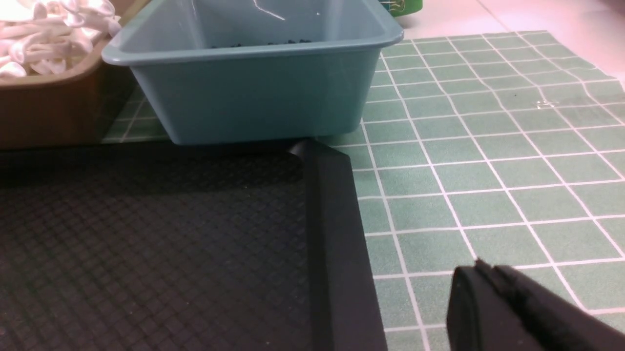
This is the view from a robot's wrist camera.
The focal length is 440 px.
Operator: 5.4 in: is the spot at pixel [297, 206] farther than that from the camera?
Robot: Yes.
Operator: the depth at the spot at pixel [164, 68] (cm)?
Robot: Depth: 32.3 cm.
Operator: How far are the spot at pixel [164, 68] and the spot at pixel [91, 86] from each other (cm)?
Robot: Estimated: 9.6 cm.
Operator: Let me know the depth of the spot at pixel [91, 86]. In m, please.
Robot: About 0.376 m.
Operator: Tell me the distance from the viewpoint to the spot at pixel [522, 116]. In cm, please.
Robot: Roughly 42.1 cm from the viewpoint.
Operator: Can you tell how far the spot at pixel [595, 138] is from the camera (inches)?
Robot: Roughly 15.3 in.
